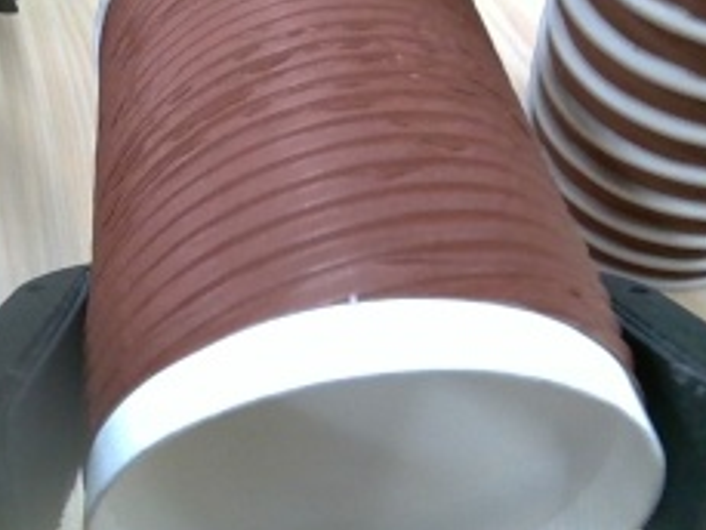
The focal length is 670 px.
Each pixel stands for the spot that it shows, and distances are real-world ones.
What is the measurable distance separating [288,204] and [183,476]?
0.027 meters

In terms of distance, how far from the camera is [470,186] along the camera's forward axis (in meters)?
0.068

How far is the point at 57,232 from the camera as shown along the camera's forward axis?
0.242 metres

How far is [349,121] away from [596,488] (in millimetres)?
46

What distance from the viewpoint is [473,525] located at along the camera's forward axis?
0.078 metres

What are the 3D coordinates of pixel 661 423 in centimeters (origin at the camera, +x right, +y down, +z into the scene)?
(3.3, 1.7, 7.6)

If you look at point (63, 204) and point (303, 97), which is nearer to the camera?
point (303, 97)

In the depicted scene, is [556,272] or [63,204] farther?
[63,204]

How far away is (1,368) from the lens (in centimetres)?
6.2

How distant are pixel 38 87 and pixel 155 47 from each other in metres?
0.231

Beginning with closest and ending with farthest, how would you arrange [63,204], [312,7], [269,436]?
[269,436]
[312,7]
[63,204]

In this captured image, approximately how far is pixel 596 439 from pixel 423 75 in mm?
42

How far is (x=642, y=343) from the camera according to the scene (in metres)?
0.077

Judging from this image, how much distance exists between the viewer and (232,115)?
71mm

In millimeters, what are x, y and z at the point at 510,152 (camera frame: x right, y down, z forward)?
(17, -12, 75)

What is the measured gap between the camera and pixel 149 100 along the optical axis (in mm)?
79

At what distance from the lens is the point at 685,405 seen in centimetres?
7.3

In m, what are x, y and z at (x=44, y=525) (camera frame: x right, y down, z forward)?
(-0.032, 0.027, 0.067)

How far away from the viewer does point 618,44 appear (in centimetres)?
14.9

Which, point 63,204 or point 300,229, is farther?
point 63,204

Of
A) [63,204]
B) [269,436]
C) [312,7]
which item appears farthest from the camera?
[63,204]

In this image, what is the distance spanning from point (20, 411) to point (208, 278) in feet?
0.073
